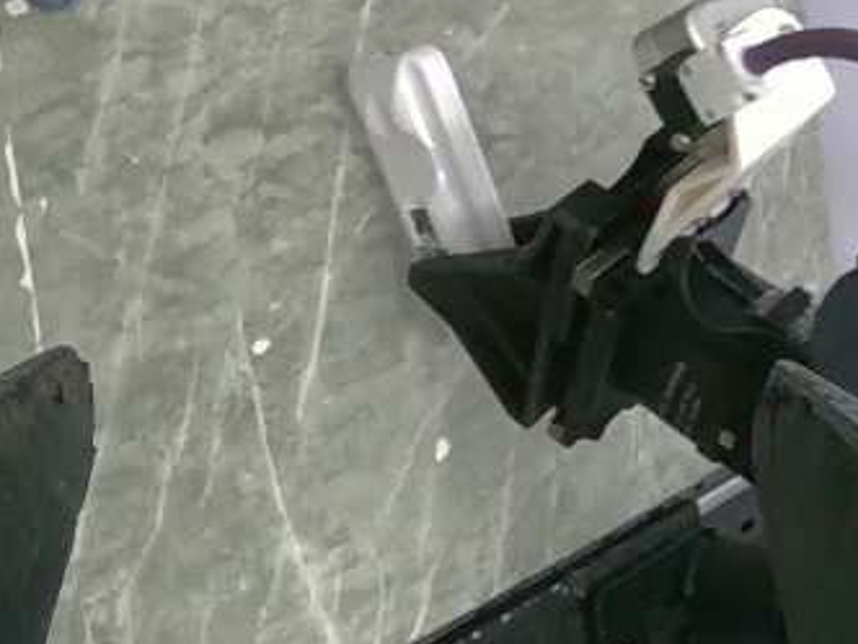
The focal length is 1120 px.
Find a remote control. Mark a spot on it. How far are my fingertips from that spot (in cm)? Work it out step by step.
Where the fingertips would meet: at (424, 376), depth ≈ 14.9 cm
Remote control: at (425, 148), depth ≈ 42.1 cm
Ahead = object depth - fingertip depth = 42.1 - 14.9 = 27.2 cm
Right of the fingertips ≈ -1.1 cm
Down from the fingertips ≈ -5.4 cm
Total distance = sqrt(ahead^2 + right^2 + down^2) = sqrt(27.2^2 + (-1.1)^2 + (-5.4)^2) = 27.8 cm
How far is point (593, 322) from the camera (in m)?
0.342
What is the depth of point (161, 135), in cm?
38.2
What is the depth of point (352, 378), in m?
0.441
